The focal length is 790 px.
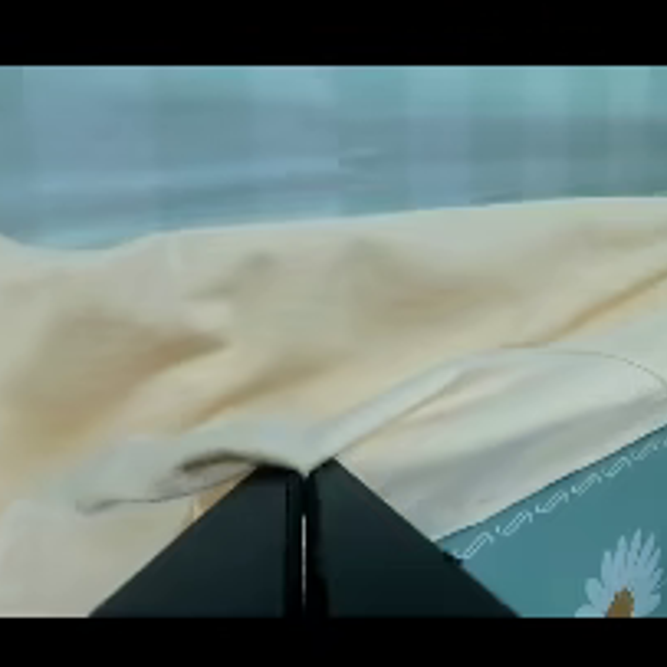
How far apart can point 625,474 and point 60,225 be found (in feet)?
1.31

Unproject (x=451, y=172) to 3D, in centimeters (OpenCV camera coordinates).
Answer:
(5.2, -7.2, 35.4)

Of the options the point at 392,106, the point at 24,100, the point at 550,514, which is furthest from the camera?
the point at 550,514

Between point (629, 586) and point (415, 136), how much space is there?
0.36m

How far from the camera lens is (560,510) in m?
0.46

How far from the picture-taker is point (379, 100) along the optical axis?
1.051 ft

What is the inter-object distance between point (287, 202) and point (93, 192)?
0.251ft

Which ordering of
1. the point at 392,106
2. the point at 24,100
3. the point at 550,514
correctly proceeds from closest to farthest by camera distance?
the point at 24,100 < the point at 392,106 < the point at 550,514

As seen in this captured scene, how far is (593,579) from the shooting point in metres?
0.50

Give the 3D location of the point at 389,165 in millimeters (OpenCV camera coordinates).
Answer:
(23, -69, 328)

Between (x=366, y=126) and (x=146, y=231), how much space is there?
0.349 ft

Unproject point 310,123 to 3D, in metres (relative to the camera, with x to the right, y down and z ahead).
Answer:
(-0.009, -0.079, 0.299)

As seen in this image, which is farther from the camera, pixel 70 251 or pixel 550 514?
pixel 550 514

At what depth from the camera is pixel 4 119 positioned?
0.23m

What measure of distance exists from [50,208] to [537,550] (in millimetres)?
333

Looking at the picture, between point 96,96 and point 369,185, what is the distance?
119 millimetres

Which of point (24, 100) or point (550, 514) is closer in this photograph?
point (24, 100)

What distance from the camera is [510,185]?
1.257 ft

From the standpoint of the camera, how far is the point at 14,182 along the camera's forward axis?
22.9cm

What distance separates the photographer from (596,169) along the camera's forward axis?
430 mm

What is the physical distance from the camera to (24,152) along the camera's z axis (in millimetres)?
230

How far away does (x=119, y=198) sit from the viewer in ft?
0.82
